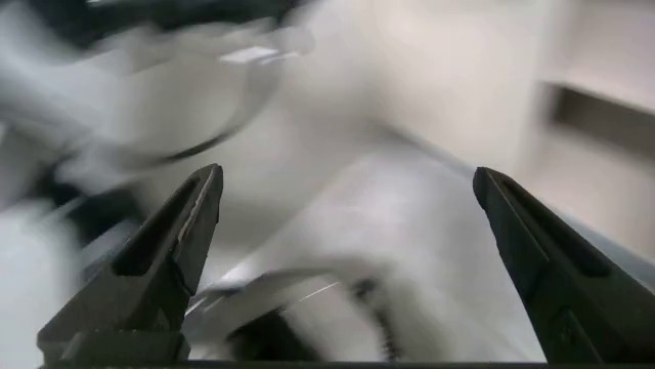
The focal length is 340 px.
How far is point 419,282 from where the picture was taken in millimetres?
797

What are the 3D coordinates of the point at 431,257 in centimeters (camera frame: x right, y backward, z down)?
(24.9, -81.4, 17.7)

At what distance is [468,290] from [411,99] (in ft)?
1.439

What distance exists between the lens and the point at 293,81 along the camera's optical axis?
28.45 inches

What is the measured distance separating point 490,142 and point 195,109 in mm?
562

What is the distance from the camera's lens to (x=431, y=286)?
2.564 ft

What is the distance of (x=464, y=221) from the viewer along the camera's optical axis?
2.705 feet

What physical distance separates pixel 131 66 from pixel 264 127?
0.279 metres

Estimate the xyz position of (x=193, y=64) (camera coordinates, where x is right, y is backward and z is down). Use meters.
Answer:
(-0.245, -0.605, -0.219)

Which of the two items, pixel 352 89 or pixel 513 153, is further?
pixel 352 89

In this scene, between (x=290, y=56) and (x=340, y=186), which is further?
(x=340, y=186)

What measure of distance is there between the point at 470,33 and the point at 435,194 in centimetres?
47.9

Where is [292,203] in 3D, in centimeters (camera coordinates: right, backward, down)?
(-10.4, -95.7, 5.3)

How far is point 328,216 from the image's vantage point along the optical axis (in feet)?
3.248

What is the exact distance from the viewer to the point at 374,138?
964mm

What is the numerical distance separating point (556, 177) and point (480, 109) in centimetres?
16.7

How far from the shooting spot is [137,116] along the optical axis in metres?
0.608

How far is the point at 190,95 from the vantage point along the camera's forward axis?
0.629 meters

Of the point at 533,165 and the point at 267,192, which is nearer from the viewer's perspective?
the point at 533,165

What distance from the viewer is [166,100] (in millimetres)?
617

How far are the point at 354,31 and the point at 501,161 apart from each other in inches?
16.02
